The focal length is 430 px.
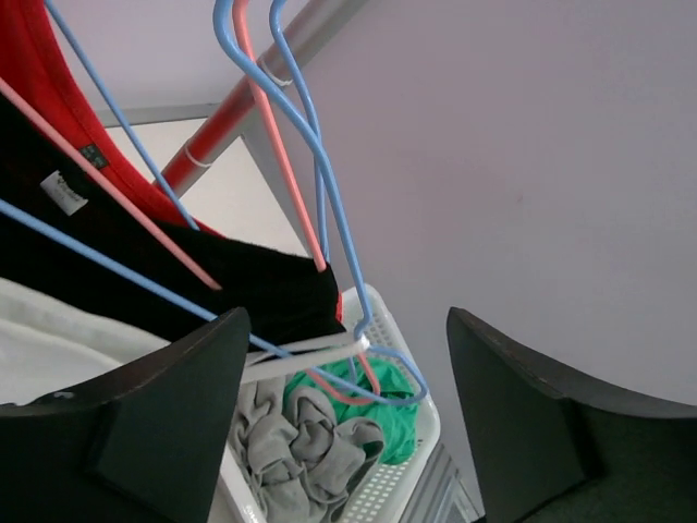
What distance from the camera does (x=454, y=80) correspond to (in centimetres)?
58.7

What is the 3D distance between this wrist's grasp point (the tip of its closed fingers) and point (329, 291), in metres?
0.058

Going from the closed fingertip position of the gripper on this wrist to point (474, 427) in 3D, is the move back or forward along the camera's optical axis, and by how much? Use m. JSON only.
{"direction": "back", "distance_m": 0.029}

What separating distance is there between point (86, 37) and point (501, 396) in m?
0.512

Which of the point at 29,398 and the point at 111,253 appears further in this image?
the point at 29,398

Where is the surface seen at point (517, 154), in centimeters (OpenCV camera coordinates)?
(22.8, -15.6, 58.1)

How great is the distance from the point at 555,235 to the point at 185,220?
517 mm

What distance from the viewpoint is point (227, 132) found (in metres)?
0.276

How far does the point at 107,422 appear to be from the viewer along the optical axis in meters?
0.066

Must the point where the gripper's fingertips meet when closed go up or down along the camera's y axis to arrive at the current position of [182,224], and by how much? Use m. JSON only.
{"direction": "up", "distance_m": 0.042}

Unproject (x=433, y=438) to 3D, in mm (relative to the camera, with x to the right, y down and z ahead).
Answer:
(125, 255, 638)

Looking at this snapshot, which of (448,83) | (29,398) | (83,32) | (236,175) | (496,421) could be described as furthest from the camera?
(236,175)

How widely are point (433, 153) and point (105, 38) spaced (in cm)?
43.3

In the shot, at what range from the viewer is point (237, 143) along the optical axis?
2.370 feet

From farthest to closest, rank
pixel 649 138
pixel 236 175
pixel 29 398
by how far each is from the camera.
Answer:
pixel 236 175 > pixel 649 138 > pixel 29 398

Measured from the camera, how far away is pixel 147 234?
220 mm

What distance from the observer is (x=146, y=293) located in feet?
0.768

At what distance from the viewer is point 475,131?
23.52 inches

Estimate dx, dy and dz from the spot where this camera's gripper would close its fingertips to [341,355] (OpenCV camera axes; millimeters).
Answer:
(-3, 26, 59)

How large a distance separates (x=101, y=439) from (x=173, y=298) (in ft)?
0.480

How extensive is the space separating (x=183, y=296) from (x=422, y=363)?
616 mm

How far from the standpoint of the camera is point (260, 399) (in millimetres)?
491

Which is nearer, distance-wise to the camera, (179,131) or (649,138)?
(649,138)

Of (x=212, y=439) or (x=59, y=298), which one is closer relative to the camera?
(x=212, y=439)

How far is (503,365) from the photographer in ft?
0.318

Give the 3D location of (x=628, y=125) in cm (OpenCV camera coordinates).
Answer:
(33.5, -17.1, 50.9)

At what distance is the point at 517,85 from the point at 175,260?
509 mm
